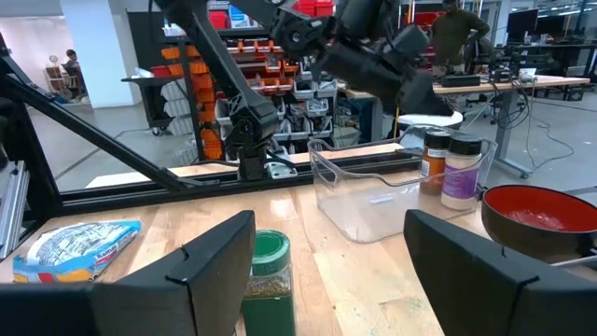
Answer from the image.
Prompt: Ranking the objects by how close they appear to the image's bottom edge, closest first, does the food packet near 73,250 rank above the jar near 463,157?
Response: Yes

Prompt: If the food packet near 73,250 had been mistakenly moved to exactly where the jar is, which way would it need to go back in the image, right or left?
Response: Left

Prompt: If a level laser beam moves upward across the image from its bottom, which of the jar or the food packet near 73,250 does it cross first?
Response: The food packet

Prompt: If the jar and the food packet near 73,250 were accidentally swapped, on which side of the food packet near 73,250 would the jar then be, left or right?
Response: Left

